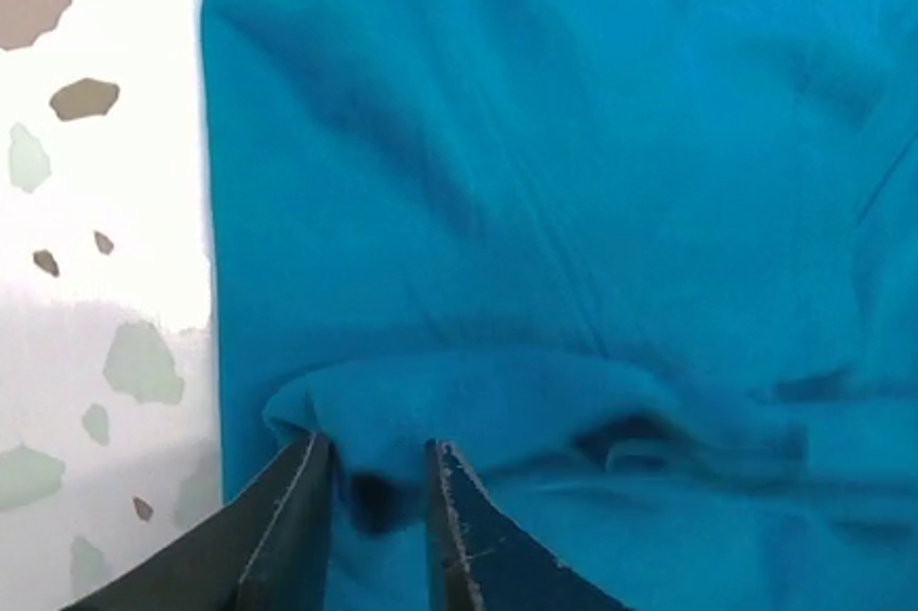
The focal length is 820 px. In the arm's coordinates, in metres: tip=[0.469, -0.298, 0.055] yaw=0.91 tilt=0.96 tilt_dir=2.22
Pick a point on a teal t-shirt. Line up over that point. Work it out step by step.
Teal t-shirt: pixel (575, 123)
Where the gripper would land: (321, 438)
Error right in the picture ≈ 0.065 m
Error up in the picture ≈ 0.078 m
Picture right, in the arm's axes = (cos(yaw), sin(yaw)) = (cos(0.91), sin(0.91)) = (0.614, 0.790)
Picture up, in the arm's axes = (-sin(yaw), cos(yaw)) = (-0.790, 0.614)
Move = error right * picture right + error up * picture up = 0.065 * (0.614, 0.790) + 0.078 * (-0.790, 0.614) = (-0.022, 0.099) m
Target = tip + move = (0.469, -0.298) + (-0.022, 0.099) = (0.447, -0.199) m
Distance to move = sqrt((-0.022)^2 + 0.099^2) = 0.101 m
Lined up to begin with (within 0.02 m)? 0.101 >= 0.02, so no
